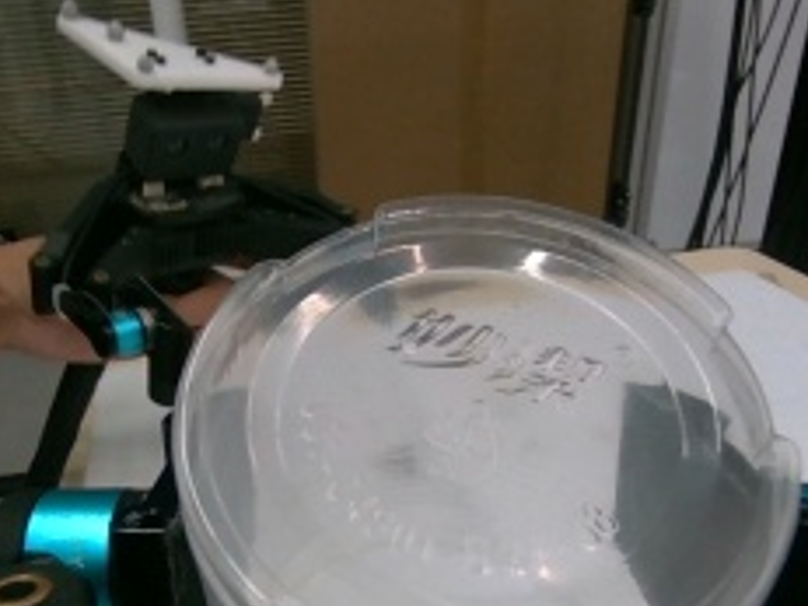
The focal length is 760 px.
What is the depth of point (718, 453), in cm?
8.0
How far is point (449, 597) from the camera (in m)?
0.071
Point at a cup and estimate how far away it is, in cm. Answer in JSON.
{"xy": [473, 502], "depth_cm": 7.7}
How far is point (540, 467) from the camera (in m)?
0.079
